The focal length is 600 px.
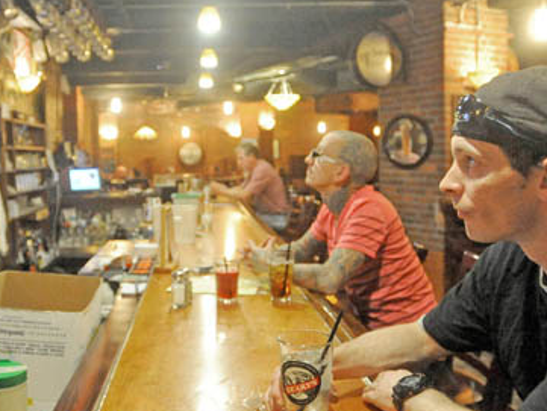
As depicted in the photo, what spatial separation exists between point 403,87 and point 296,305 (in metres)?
5.44

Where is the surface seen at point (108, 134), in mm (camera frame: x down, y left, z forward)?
(-2122, 4936, 17352)

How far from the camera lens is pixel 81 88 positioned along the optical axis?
12626 mm

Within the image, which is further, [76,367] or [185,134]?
[185,134]

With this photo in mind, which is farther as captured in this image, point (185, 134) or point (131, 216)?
point (185, 134)

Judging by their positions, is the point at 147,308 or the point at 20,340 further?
the point at 147,308

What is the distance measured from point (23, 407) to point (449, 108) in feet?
19.7

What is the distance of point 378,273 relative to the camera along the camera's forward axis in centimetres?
264

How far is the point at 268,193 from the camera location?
305 inches

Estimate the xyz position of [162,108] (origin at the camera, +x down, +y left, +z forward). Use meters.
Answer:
(-2.83, 3.26, 17.23)

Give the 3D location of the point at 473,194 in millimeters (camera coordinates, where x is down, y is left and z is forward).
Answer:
(-19, -362, 1145)

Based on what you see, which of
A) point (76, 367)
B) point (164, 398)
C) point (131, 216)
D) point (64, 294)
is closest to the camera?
point (164, 398)

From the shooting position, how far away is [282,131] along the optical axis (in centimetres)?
1731

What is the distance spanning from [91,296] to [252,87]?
10891 mm

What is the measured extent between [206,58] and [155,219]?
478 cm

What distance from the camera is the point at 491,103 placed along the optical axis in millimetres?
1105

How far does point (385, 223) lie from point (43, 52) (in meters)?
4.24

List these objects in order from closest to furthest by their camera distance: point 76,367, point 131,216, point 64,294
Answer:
point 76,367, point 64,294, point 131,216

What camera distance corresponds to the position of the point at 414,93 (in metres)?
6.82

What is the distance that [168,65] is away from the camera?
11.1 m

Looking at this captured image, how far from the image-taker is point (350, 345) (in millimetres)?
1388

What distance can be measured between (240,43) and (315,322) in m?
8.66

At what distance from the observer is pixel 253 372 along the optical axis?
4.40 ft
